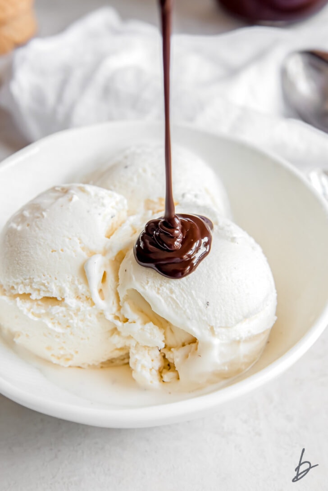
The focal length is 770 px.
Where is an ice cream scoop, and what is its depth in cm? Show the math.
Location: (199, 313)
Opposite edges: (130, 365), (267, 263)
Size in the image = √((267 - 130)² + (365 - 263)²) = 171 px
Real size ≈ 6.1 cm
Distance = focal length · real size / size in the image = 770 · 6.1 / 171 = 27.5 cm
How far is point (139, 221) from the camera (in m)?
0.30
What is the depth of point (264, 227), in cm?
33.8
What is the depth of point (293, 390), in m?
0.30
